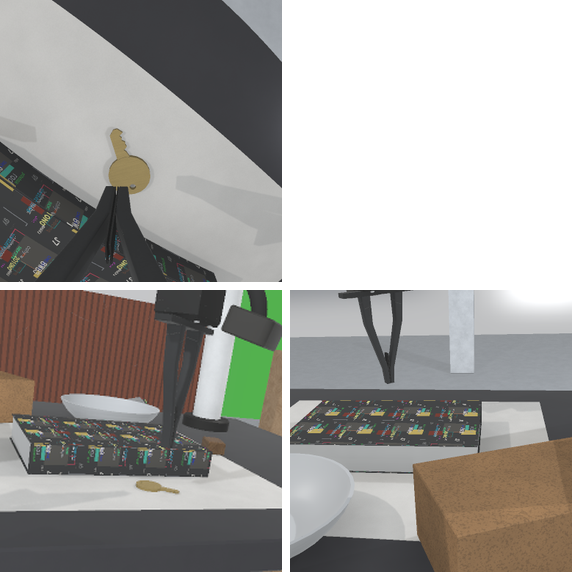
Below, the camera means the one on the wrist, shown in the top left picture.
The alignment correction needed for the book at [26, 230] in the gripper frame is 5.7 centimetres to the left and 3.5 centimetres down.
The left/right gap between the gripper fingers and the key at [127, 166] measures 0.3 centimetres to the right.
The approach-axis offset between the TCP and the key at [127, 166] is 4.1 centimetres.
